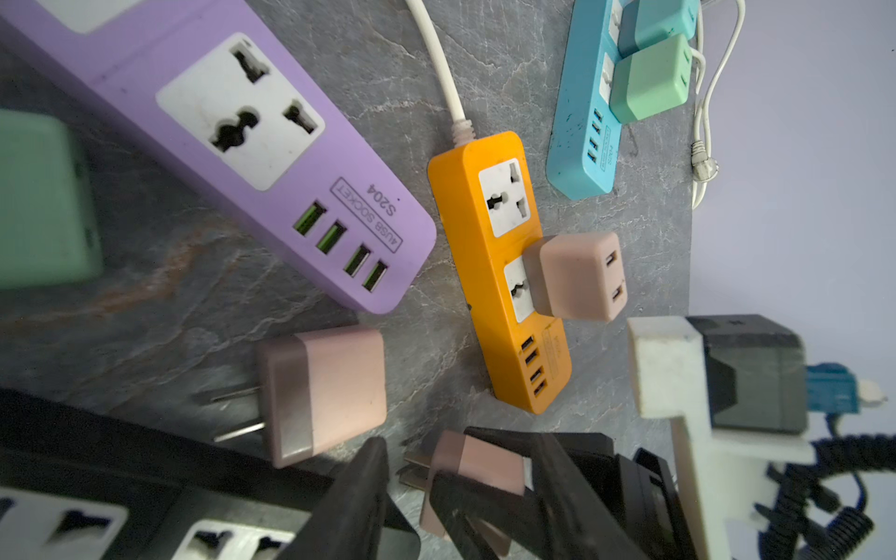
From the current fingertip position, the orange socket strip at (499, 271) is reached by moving 1.1 inches to the right, 0.5 inches up and 3.7 inches forward.
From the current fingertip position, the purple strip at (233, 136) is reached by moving 2.7 inches to the left, 3.1 inches up and 1.8 inches forward.
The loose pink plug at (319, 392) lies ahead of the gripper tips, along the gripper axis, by 1.0 inches.
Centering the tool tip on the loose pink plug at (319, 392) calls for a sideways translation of 1.9 inches to the left.
